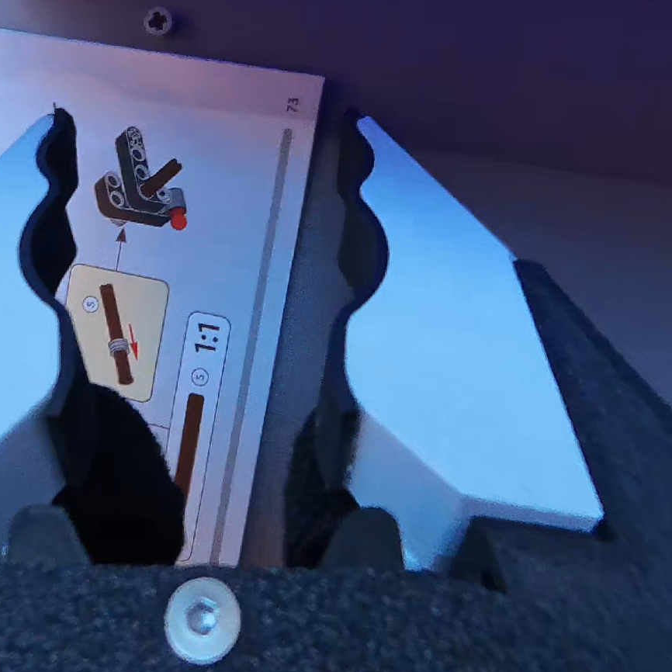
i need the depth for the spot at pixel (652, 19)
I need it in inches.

about 5.9in

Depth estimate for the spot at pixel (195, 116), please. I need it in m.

about 0.147m

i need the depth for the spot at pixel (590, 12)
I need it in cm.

about 14.8cm

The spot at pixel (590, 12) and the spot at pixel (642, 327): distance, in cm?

about 7.5cm

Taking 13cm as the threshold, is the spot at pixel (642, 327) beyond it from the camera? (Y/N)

Y

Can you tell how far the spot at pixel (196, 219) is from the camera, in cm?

about 15.5cm

